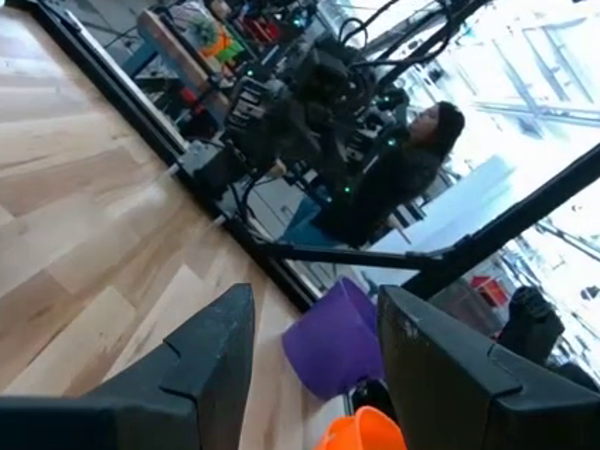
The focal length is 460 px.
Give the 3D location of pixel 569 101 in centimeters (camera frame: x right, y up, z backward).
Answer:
(255.1, 117.4, -444.7)

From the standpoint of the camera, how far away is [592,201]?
4626 mm

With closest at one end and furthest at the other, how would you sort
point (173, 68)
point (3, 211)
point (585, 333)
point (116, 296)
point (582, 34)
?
1. point (3, 211)
2. point (116, 296)
3. point (173, 68)
4. point (582, 34)
5. point (585, 333)

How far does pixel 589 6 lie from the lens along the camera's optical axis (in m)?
3.783

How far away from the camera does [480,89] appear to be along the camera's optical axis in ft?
16.339

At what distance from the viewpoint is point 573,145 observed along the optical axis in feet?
14.662

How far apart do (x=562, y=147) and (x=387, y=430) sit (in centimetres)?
491.1

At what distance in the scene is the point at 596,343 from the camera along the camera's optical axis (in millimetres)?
4480

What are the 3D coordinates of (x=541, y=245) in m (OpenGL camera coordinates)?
(2.465, -0.212, -4.791)

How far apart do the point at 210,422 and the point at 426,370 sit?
0.127 feet

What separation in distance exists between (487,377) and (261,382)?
1.559 feet

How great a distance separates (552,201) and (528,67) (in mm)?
4617

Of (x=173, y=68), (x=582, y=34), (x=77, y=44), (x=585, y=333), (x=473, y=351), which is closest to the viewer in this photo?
(x=473, y=351)

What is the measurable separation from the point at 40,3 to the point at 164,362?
78.8 cm

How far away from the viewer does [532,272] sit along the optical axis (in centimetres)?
481.7

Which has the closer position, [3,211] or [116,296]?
[3,211]

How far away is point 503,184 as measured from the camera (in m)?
4.432

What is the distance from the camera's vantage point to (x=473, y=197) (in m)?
4.452

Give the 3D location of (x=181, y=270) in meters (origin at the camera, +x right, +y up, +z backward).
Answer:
(-0.138, -0.054, -0.529)

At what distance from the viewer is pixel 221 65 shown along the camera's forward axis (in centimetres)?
206.2

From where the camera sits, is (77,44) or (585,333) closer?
(77,44)

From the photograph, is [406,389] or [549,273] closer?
[406,389]

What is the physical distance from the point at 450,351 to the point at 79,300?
34.4 cm
